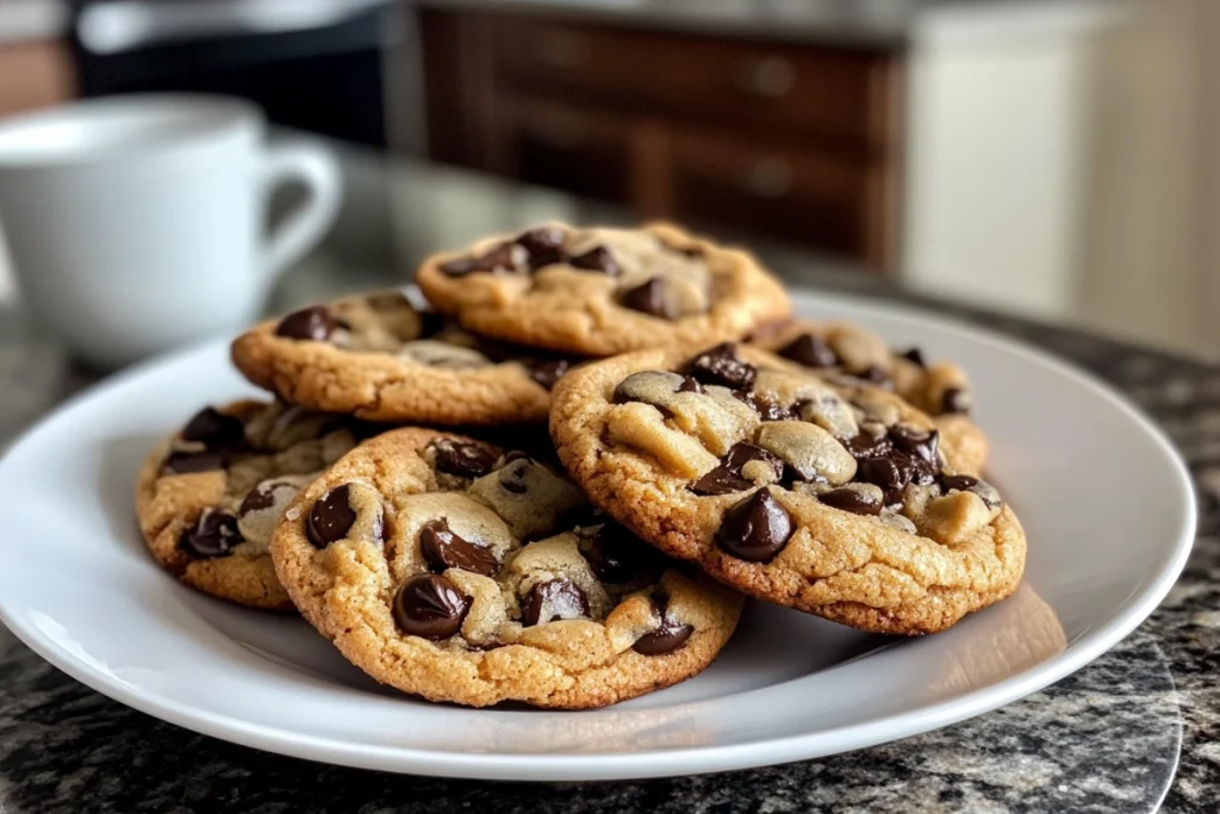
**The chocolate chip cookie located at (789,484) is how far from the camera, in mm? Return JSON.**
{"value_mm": 336}

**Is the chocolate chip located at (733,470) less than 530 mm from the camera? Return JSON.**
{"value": true}

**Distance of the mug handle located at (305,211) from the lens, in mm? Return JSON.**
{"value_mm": 527}

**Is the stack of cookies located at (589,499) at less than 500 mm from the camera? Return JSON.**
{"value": true}

